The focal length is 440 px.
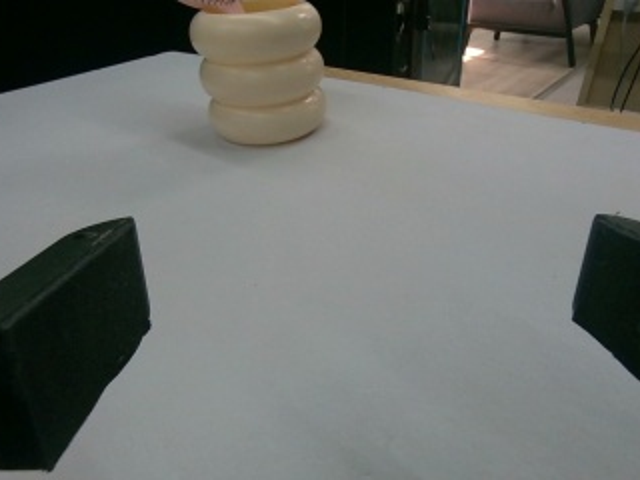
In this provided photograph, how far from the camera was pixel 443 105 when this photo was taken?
0.418 meters

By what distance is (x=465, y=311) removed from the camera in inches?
7.69

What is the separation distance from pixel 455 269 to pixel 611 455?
10.1cm

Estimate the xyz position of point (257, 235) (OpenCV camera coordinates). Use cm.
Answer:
(-3.7, -0.3, 25.7)

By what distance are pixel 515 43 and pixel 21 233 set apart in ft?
13.838

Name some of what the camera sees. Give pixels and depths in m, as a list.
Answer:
- holder (263, 77): 0.326 m

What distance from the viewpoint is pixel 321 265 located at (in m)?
0.230

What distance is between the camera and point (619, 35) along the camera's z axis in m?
1.242

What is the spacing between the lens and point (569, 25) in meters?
2.978

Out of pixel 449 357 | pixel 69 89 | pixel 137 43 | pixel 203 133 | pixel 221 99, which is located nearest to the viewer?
pixel 449 357

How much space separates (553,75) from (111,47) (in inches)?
112.22

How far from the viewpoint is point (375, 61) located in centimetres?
154.0

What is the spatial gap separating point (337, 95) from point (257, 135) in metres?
0.151

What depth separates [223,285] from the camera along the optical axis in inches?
8.75

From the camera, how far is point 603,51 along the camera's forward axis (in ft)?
4.236

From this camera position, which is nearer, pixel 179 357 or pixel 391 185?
pixel 179 357

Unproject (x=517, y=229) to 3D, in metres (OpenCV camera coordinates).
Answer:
(0.112, -0.006, 0.244)

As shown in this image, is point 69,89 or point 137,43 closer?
point 69,89
